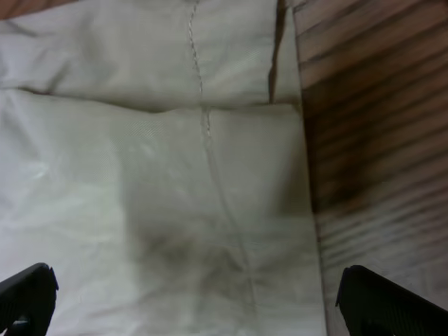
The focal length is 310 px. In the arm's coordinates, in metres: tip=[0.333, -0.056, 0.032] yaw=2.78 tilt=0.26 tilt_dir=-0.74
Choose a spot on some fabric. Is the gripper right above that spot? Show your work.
Fabric: pixel (96, 162)
Spot straight below the gripper: (220, 220)
Error right in the image ≈ -0.059 m
Error up in the image ≈ 0.020 m
Image right, in the arm's axes = (cos(yaw), sin(yaw)) = (cos(2.78), sin(2.78)) = (-0.935, 0.354)
Image up, in the arm's axes = (-sin(yaw), cos(yaw)) = (-0.354, -0.935)
Move = error right × image right + error up × image up = -0.059 × (-0.935, 0.354) + 0.020 × (-0.354, -0.935) = (0.048, -0.040) m
Goal = tip + move = (0.333, -0.056) + (0.048, -0.040) = (0.381, -0.096) m
Distance to move = √(0.048² + (-0.040)²) = 0.062 m
Lined up (within 0.02 m)? 0.062 ≥ 0.02, so no
